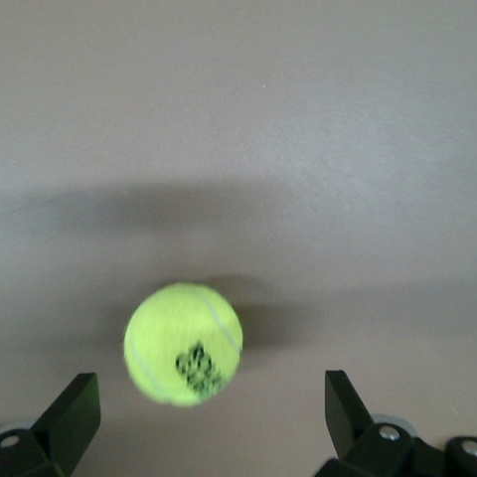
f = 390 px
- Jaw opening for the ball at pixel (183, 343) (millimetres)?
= 72
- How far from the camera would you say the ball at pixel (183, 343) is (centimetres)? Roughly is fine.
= 21
